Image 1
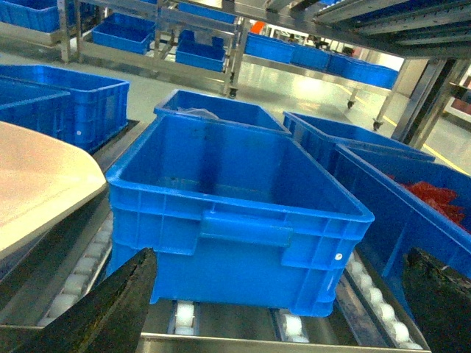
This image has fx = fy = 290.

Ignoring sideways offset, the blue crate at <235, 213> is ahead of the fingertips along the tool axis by 18.8 cm.
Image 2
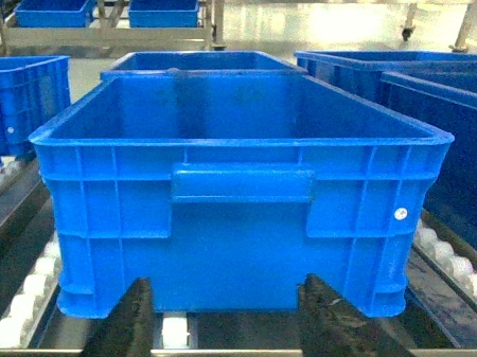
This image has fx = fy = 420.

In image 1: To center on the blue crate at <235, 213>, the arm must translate left.
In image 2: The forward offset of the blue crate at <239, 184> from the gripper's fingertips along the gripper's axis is 19.6 cm.
